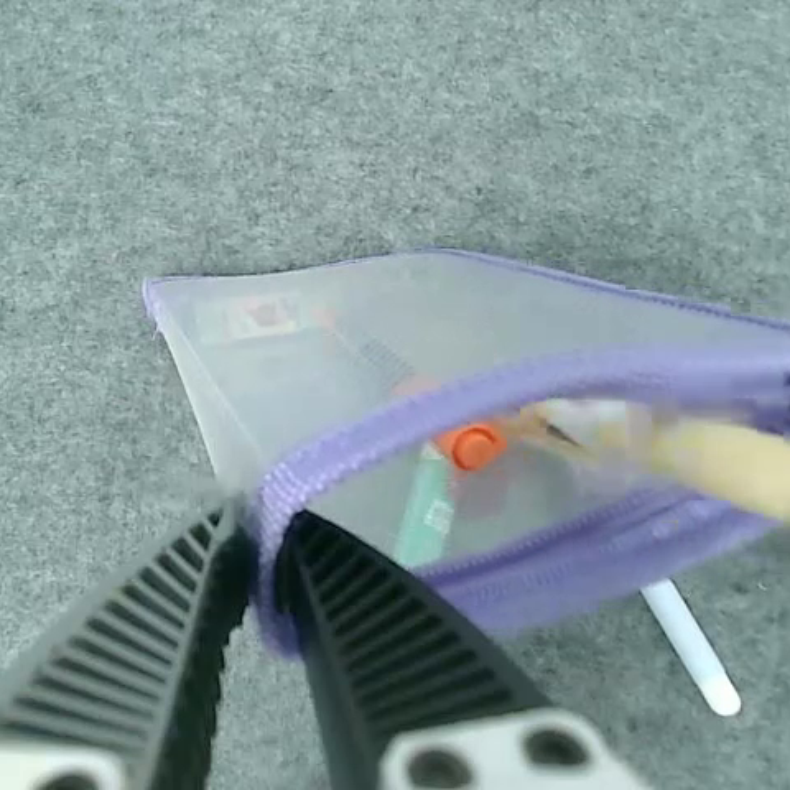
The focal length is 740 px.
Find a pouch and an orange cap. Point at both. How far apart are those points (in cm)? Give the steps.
Pouch: pixel (348, 333), depth ≈ 29.5 cm
Orange cap: pixel (471, 445), depth ≈ 28.8 cm
Offset in the image plane ≈ 6.5 cm
Depth offset = 29.5 - 28.8 = 0.7 cm
Distance = √(offset in the image plane² + depth offset²) = √(6.5² + 0.7²) = 6.5 cm
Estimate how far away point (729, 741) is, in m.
0.29
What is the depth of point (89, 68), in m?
0.34
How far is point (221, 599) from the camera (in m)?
0.11
